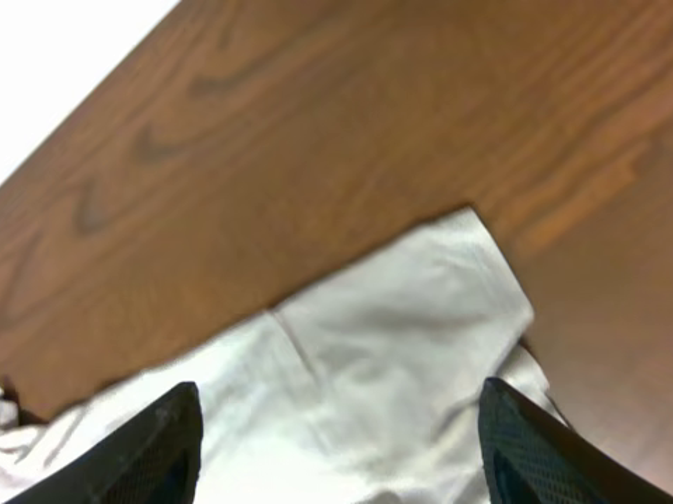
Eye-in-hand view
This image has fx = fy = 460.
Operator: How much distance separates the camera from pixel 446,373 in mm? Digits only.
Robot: 341
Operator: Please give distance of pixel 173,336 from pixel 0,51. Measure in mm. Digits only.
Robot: 252
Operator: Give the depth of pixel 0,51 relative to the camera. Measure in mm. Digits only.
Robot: 326
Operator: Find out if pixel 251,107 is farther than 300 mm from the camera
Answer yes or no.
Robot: yes
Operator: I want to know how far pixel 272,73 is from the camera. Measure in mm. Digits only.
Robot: 370
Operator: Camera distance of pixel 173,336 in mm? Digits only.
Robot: 396
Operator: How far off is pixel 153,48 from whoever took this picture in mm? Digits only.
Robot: 396
